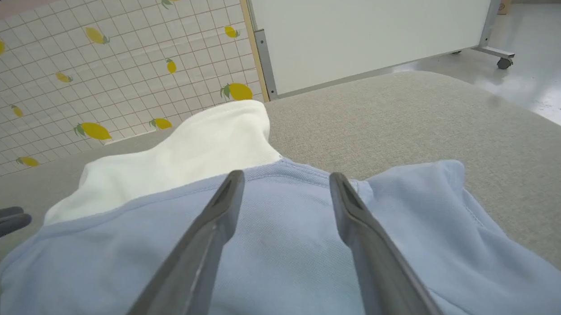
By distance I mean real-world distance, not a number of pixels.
pixel (213, 219) to pixel (486, 97) dist - 393 mm
pixel (486, 97) distance from viewpoint - 299 mm
pixel (56, 196) z distance from camera - 280 mm
Euclidean pixel (373, 58)–pixel (296, 41) - 398 mm
pixel (397, 265) z-depth - 62 mm
